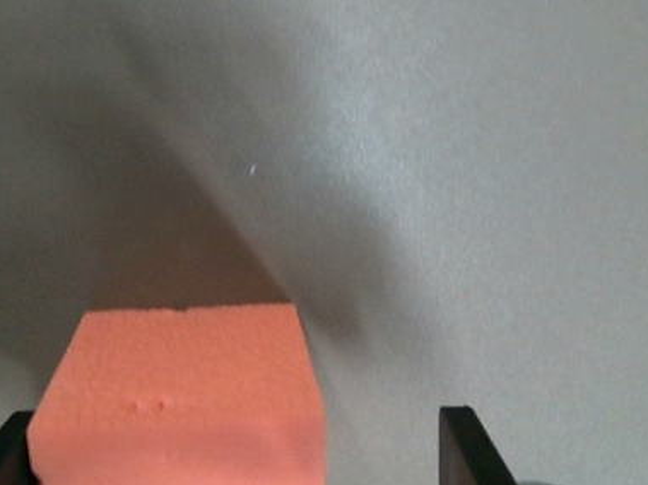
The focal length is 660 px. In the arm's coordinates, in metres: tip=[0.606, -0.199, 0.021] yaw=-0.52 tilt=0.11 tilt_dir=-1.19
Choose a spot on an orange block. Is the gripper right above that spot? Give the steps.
Orange block: pixel (183, 441)
Spot straight below the gripper: (245, 419)
Gap right in the image ≈ -0.012 m
Gap up in the image ≈ 0.017 m (measured parallel to the ground, though from here the point appears below the landing spot)
Image right, in the arm's axes = (cos(yaw), sin(yaw)) = (cos(-0.52), sin(-0.52)) = (0.868, -0.497)
Image up, in the arm's axes = (-sin(yaw), cos(yaw)) = (0.497, 0.868)
Move = gap right * image right + gap up * image up = -0.012 * (0.868, -0.497) + 0.017 * (0.497, 0.868) = (-0.002, 0.021) m
Goal = tip + move = (0.606, -0.199) + (-0.002, 0.021) = (0.604, -0.178) m
Distance to move = sqrt((-0.002)^2 + 0.021^2) = 0.021 m
Lined up (within 0.02 m)? 0.021 >= 0.02, so no
